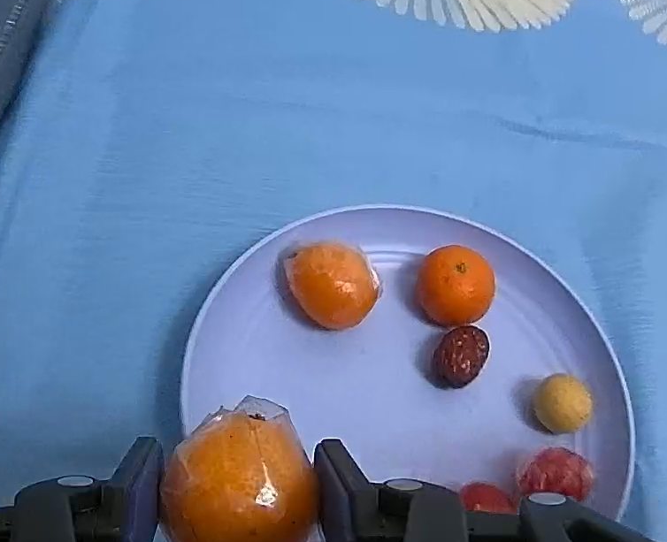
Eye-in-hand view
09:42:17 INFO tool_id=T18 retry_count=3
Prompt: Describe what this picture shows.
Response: A black gripper holds a plastic-wrapped orange fruit over a round plate with several small fruits on it, set on a blue cloth.

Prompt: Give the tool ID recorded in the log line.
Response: The tool ID recorded is T18.

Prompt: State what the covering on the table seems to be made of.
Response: It seems to be made of fabric.

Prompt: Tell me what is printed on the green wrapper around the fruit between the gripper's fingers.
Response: The wrapper is clear, not green.

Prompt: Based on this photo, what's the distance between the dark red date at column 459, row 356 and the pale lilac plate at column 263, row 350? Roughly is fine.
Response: About 8 centimeters

